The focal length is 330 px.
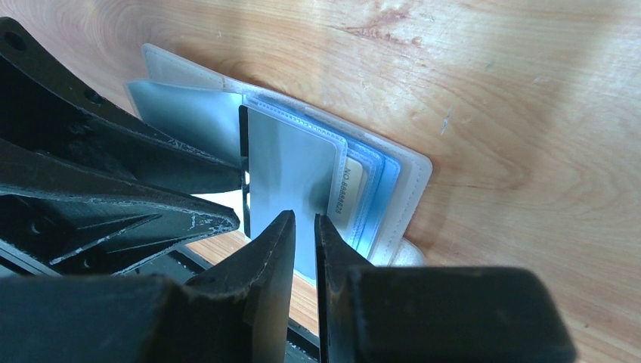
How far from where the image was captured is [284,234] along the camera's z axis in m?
0.117

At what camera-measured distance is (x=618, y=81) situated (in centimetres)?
8.2

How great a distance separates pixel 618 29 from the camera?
0.255 ft

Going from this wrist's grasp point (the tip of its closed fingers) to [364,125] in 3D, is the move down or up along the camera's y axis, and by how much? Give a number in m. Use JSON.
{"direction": "up", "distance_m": 0.039}

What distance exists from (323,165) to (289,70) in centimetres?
4.3

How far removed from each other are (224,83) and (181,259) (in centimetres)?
21.7

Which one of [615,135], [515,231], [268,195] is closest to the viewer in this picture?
[615,135]

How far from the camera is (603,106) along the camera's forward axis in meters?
0.085

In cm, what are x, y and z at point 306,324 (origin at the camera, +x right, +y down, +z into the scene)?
(-0.8, 10.2, 22.8)

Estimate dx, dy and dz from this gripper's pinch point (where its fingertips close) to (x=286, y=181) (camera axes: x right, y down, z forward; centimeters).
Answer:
(-0.9, -1.7, 0.7)

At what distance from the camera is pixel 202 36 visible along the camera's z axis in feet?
0.514

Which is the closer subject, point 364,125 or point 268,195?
point 364,125

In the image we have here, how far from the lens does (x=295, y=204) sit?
16.0cm

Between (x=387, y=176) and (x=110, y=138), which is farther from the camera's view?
(x=110, y=138)

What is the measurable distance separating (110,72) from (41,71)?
0.308 feet

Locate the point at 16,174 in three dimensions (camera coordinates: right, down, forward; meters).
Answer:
(-0.105, -0.002, 0.112)

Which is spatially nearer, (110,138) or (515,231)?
(515,231)

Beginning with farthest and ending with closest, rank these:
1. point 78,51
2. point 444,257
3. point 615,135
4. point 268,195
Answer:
point 78,51 > point 268,195 > point 444,257 > point 615,135

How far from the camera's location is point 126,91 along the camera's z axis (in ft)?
0.651

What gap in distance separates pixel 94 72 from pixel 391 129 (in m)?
0.228

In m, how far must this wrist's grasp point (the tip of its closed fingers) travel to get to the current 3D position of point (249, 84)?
0.068

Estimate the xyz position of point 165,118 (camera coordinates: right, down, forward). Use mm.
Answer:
(-82, -33, 173)

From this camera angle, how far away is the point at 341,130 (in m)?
0.134

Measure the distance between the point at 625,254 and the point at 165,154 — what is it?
182 mm

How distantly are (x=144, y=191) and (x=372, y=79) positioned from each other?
10.4cm

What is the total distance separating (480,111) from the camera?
103mm

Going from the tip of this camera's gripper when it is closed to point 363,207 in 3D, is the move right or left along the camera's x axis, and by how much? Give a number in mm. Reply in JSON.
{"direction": "right", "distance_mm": 26}
